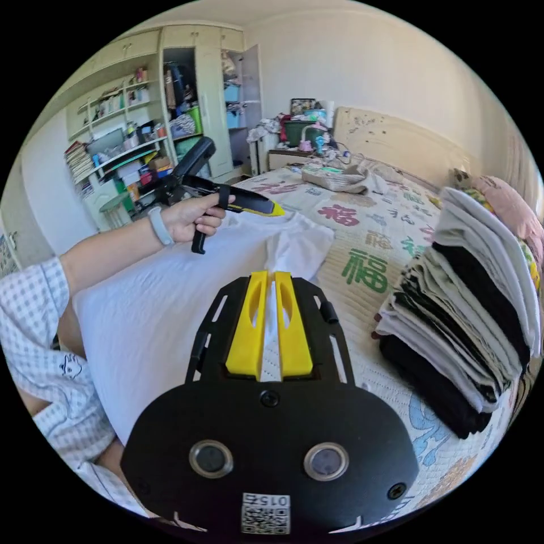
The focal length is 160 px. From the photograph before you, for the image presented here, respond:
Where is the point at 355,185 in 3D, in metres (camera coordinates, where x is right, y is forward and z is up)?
(0.313, 0.499, 0.345)

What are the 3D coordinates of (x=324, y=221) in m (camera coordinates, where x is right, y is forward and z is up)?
(0.138, 0.396, 0.145)

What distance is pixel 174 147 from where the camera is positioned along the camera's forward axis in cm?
132.2

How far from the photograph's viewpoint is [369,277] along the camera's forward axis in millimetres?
258

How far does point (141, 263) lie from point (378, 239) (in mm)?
586

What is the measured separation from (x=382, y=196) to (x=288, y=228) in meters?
0.56

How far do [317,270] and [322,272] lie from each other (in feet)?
0.03

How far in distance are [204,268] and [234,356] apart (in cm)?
25.9

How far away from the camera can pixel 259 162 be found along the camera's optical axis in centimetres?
158.6

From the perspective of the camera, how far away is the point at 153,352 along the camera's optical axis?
0.18m

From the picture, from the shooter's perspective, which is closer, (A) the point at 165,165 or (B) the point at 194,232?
(B) the point at 194,232

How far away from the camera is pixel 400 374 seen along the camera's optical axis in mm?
147

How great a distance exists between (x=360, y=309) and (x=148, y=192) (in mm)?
2538

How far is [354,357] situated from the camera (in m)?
0.18

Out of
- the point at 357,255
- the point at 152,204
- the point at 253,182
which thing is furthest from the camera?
the point at 152,204

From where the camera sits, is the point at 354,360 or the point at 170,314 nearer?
the point at 354,360

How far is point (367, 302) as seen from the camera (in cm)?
22.8

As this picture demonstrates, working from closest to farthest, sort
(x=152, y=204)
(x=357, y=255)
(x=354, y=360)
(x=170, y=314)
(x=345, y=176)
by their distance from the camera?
1. (x=354, y=360)
2. (x=170, y=314)
3. (x=357, y=255)
4. (x=345, y=176)
5. (x=152, y=204)

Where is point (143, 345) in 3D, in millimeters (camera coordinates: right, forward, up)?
(-204, 188, -111)

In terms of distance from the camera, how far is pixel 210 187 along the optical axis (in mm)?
213

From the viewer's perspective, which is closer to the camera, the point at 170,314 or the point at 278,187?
the point at 170,314

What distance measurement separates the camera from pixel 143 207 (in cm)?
165.9

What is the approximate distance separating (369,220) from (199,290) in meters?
0.48
